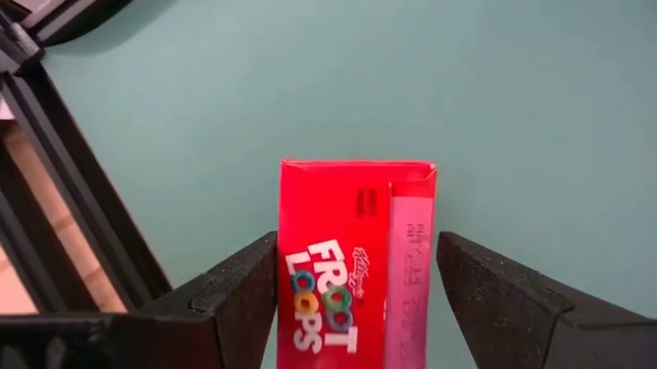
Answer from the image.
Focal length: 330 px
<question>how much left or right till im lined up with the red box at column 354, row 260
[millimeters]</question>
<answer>4mm left</answer>
